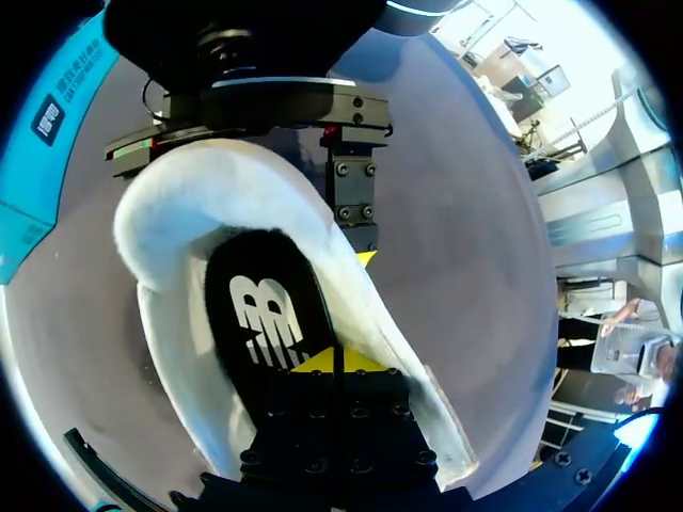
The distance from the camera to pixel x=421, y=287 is 17.0 centimeters.
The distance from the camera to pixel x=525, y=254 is 22.4 centimeters.
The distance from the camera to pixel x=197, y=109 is 6.0 centimeters.
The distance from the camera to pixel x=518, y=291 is 21.1 centimeters.
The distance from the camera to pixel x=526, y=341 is 21.2 centimeters.
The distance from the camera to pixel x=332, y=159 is 9.4 centimeters.
